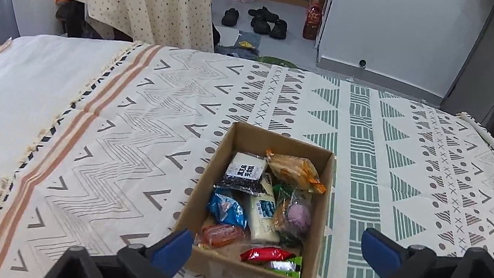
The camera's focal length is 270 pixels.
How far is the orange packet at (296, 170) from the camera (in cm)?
36.3
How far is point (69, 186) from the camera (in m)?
0.377
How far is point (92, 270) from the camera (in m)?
0.067
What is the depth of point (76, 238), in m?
0.321
